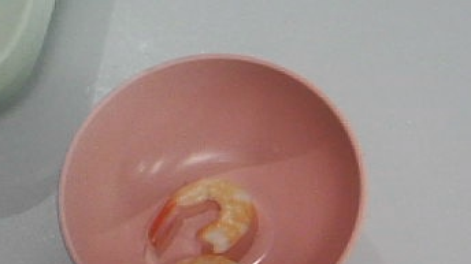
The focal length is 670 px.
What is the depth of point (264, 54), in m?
0.399
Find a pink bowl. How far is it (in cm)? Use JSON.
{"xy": [237, 119], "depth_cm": 34.5}
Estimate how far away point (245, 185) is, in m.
0.350
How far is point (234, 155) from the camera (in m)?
0.353
